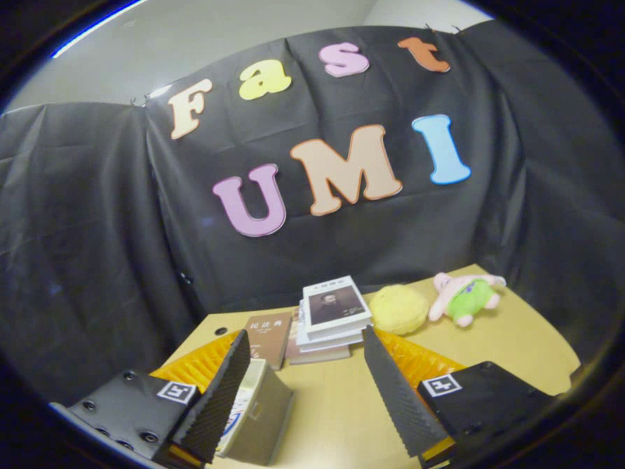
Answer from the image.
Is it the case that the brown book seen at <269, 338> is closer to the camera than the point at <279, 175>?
Yes
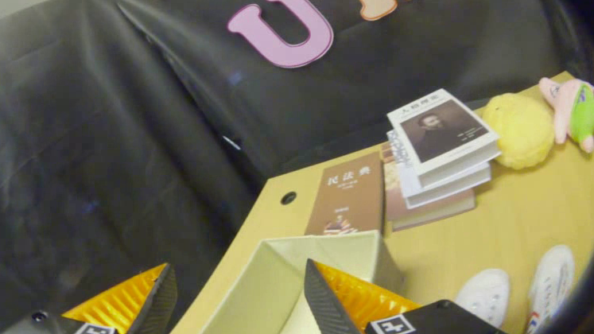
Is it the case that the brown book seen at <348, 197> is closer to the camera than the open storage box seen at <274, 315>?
No
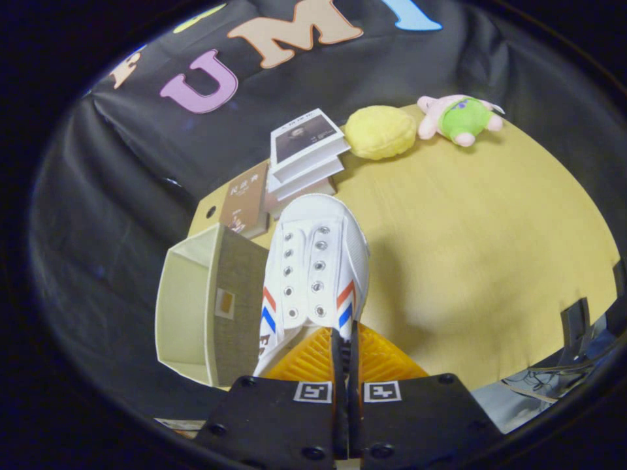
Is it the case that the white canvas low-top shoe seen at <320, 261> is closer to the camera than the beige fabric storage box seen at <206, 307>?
Yes
